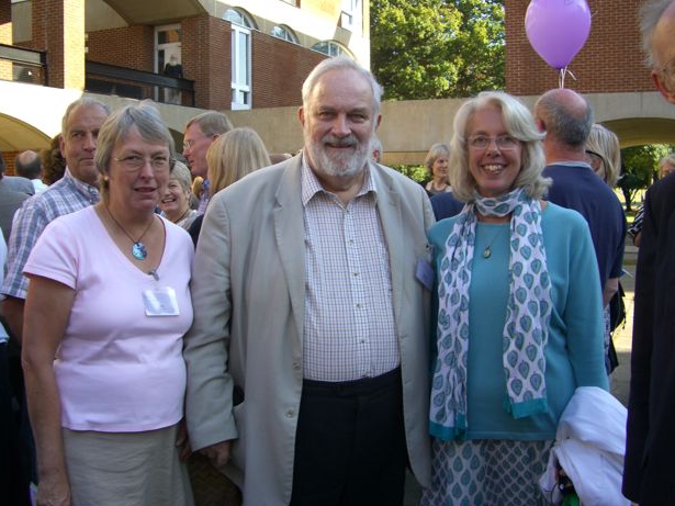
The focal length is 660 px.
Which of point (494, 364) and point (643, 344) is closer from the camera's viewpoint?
point (643, 344)

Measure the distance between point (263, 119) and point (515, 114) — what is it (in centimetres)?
1593

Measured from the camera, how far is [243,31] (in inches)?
851

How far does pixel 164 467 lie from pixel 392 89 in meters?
33.5

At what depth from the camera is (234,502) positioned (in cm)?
269

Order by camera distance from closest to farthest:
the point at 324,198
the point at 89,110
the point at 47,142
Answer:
the point at 324,198 → the point at 89,110 → the point at 47,142

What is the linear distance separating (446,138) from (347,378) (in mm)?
14184

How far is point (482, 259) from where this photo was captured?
2.60 m

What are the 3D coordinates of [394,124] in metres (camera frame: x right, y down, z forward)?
(1.44, -3.24, 16.70)

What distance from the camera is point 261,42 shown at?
22261 mm

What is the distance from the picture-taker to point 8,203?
4047mm

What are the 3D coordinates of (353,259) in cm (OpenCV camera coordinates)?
(6, 3, 259)

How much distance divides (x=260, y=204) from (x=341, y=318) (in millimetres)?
562

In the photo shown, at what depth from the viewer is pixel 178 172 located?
181 inches

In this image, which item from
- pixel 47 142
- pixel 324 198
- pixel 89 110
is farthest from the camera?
pixel 47 142

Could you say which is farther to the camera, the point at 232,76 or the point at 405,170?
the point at 405,170

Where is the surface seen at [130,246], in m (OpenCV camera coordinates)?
(-0.76, -0.02, 2.44)

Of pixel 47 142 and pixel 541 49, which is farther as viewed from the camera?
pixel 47 142

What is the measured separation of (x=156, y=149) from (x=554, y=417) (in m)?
1.80

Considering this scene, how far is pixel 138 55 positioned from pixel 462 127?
20.3 meters

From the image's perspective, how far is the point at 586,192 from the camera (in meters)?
3.56

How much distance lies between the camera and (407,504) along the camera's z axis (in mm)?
4368

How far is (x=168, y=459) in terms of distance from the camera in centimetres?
241
